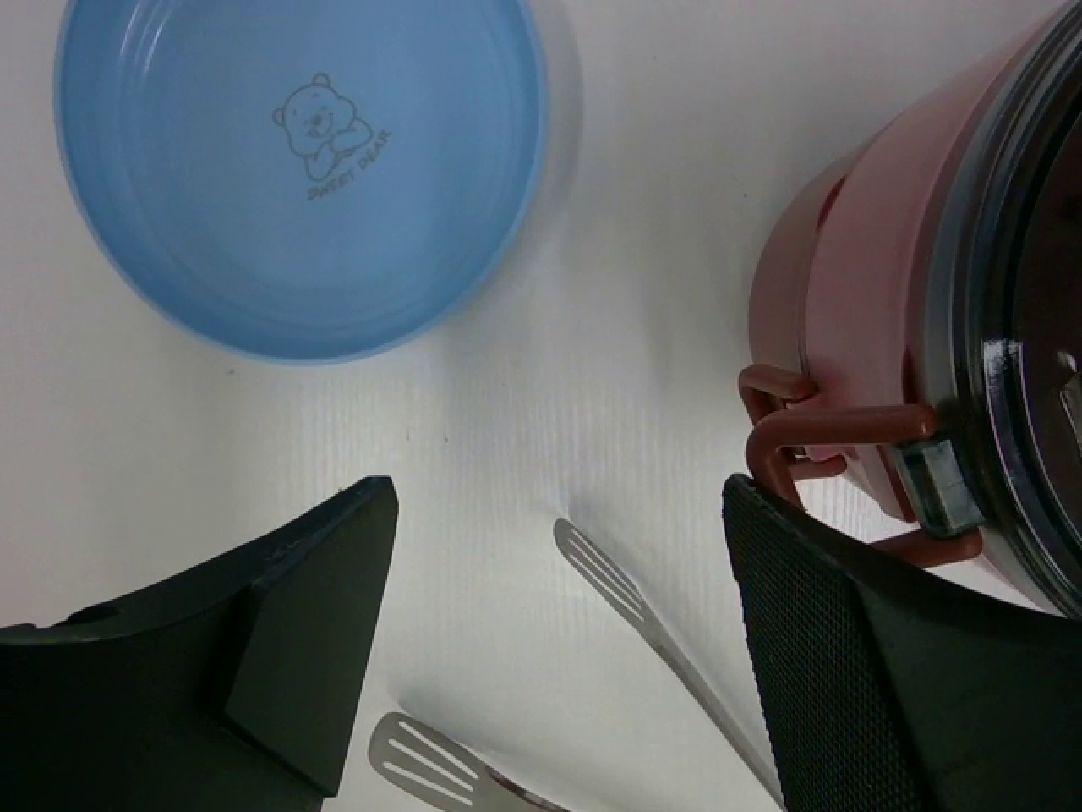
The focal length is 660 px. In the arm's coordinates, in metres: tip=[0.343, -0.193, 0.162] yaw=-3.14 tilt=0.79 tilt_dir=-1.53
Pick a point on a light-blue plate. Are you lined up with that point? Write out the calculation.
Light-blue plate: pixel (306, 173)
Going straight down, the gripper lands at: (569, 422)
Error right in the picture ≈ -0.113 m
Error up in the picture ≈ 0.108 m
Picture right, in the arm's axes = (cos(yaw), sin(yaw)) = (cos(-3.14), sin(-3.14)) = (-1.000, -0.002)
Picture up, in the arm's axes = (-sin(yaw), cos(yaw)) = (0.002, -1.000)
Move = error right × picture right + error up × picture up = -0.113 × (-1.000, -0.002) + 0.108 × (0.002, -1.000) = (0.113, -0.108) m
Goal = tip + move = (0.343, -0.193) + (0.113, -0.108) = (0.456, -0.301) m
Length of the move = √(0.113² + (-0.108)²) = 0.156 m
Lined up (within 0.02 m)? 0.156 ≥ 0.02, so no
